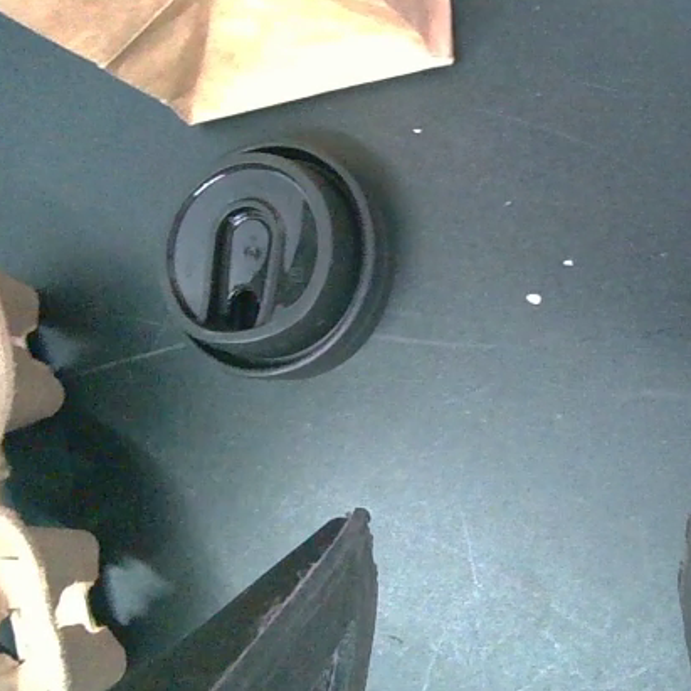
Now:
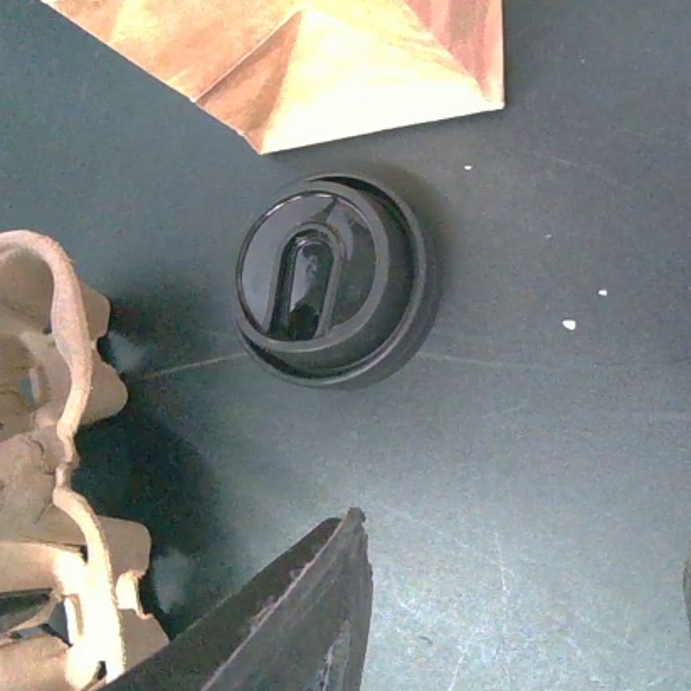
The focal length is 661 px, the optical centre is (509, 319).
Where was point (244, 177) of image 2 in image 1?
[171, 151]
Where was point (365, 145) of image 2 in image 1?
[304, 110]
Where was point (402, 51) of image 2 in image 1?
[334, 2]
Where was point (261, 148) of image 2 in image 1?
[190, 118]
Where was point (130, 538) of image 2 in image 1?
[73, 549]
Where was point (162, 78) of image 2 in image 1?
[59, 41]
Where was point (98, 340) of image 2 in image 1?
[27, 336]
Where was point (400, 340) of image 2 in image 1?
[351, 324]
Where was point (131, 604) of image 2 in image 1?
[80, 618]
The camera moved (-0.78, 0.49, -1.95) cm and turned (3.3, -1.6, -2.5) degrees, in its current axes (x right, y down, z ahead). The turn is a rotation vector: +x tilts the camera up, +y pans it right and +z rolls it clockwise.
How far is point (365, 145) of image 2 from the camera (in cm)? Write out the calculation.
Same point in image 1: (304, 110)
Lens distortion: small
With the camera's turn undone = (304, 110) rotated by (-3.3, 1.6, 2.5) degrees = (335, 145)
Disparity in x = 335 - 365 = -30 px
Pixels from centre = 335 - 509 = -174 px
Depth = (focal length × move right - pixels from centre × move ahead) / disparity = (661 × (-0.78) - (-174) × (-1.95)) / (-30) = (-515.58 - 339.3) / (-30) = -854.88 / (-30) = 28.5 cm
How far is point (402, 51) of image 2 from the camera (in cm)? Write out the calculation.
Same point in image 1: (334, 2)
Lens distortion: small
With the camera's turn undone = (334, 2) rotated by (-3.3, 1.6, 2.5) degrees = (370, 43)
Disparity in x = 370 - 402 = -32 px
Pixels from centre = 370 - 509 = -139 px
Depth = (focal length × move right - pixels from centre × move ahead) / disparity = (661 × (-0.78) - (-139) × (-1.95)) / (-32) = (-515.58 - 271.05) / (-32) = -786.63 / (-32) = 24.6 cm
